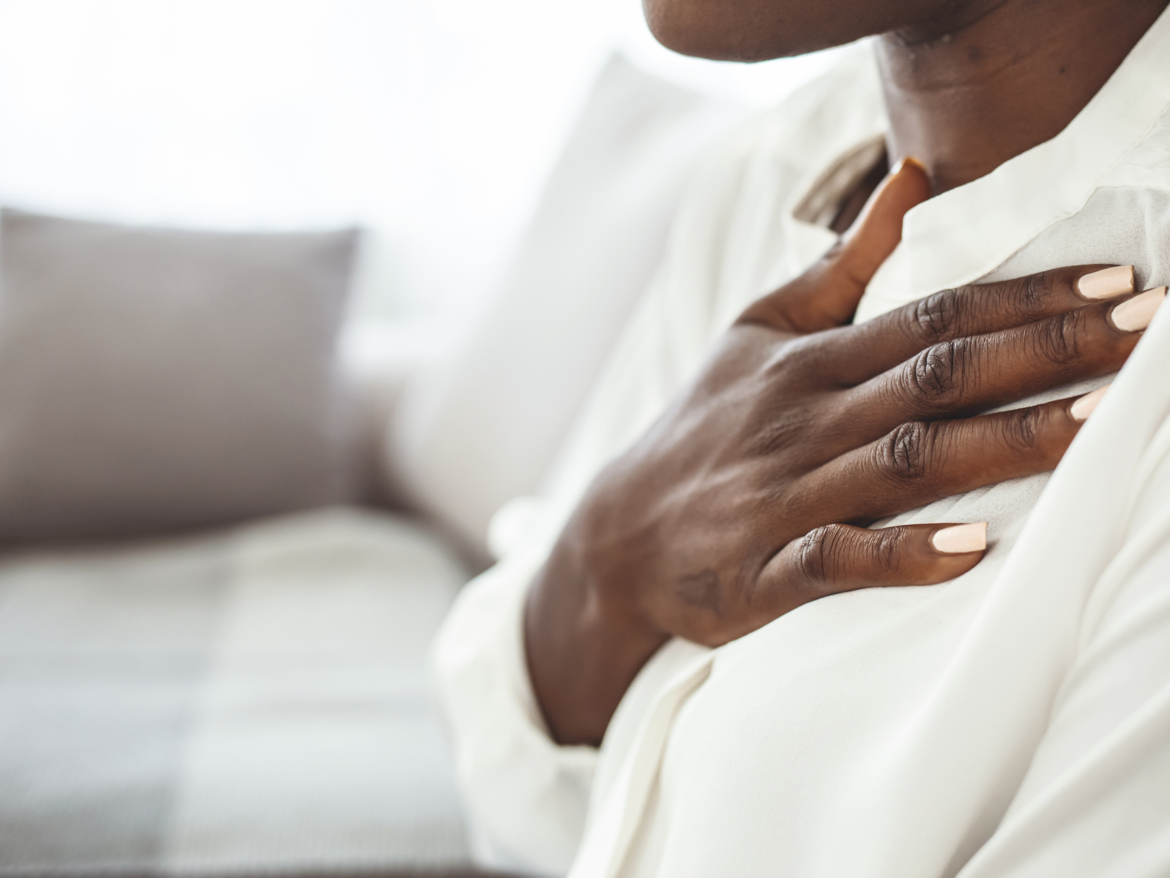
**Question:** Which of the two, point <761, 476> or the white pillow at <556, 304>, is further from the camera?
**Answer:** The white pillow at <556, 304>.

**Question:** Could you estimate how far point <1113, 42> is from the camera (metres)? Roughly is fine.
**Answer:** 0.59 metres.

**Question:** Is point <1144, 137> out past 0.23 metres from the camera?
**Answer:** Yes.

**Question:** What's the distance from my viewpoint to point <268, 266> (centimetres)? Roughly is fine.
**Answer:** 139 centimetres.

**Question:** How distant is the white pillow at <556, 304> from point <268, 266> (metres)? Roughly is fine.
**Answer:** 0.37 metres.

